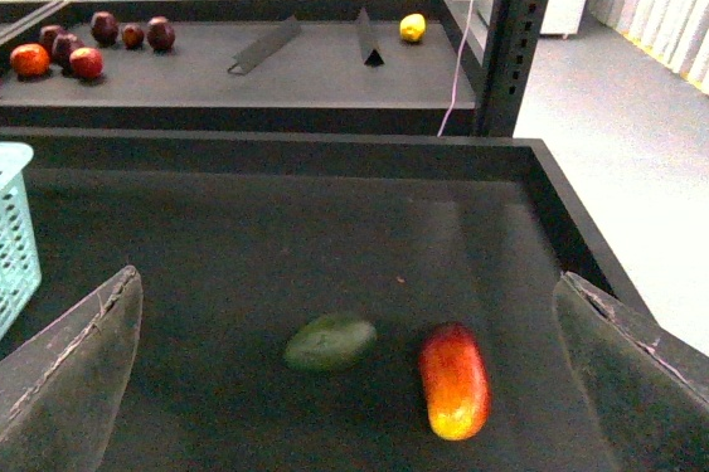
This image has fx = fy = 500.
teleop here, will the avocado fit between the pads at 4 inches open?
yes
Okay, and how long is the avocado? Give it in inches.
approximately 3.7 inches
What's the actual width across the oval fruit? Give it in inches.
approximately 2.5 inches
